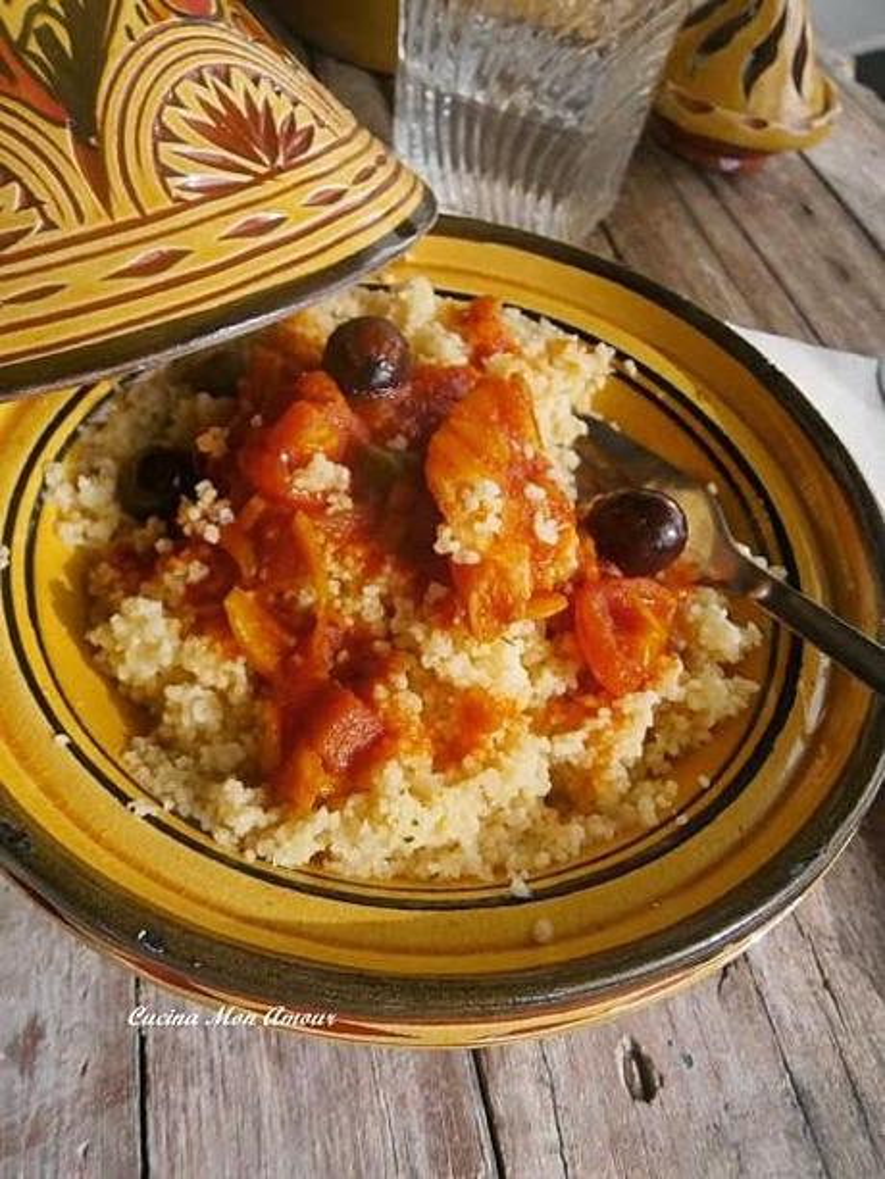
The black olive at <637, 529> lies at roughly 43.1 centimeters from the camera.
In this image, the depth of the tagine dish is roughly 42.6 centimeters.
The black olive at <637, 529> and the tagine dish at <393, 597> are 5.4 centimeters apart.
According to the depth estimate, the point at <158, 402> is 46.4 centimeters from the camera.
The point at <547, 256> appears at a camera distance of 49.9 centimeters.
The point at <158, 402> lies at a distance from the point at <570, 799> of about 13.2 centimeters.
